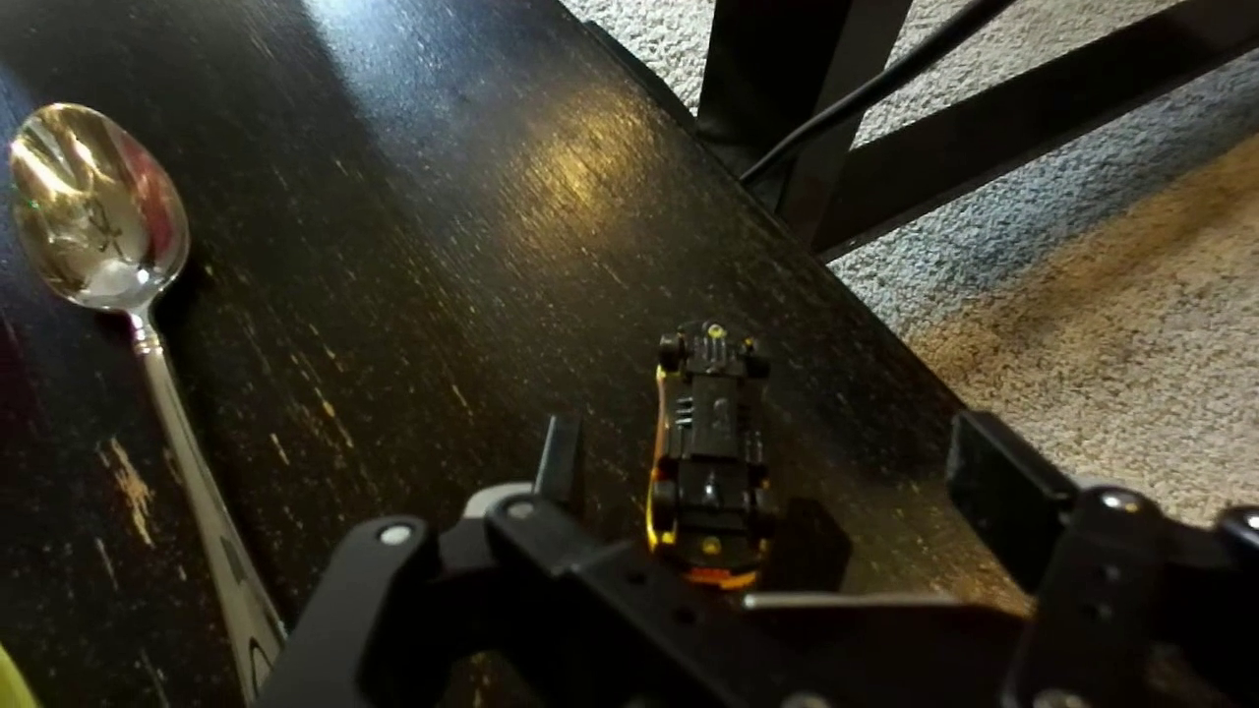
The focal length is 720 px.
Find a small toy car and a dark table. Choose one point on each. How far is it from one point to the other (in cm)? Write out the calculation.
Small toy car: at (710, 442), depth: about 18.1 cm
Dark table: at (471, 296), depth: about 22.2 cm
Difference in the image plane: about 8.0 cm
Depth difference = 22.2 - 18.1 = 4.1 cm
Straight-line distance = sqrt(difference in the image plane^2 + depth difference^2) = sqrt(8.0^2 + 4.1^2) = 9.0 cm
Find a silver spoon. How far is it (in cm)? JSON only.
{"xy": [97, 211], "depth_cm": 20.2}
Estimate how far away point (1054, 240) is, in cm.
77.5
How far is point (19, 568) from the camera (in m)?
0.177
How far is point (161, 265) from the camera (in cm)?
20.6
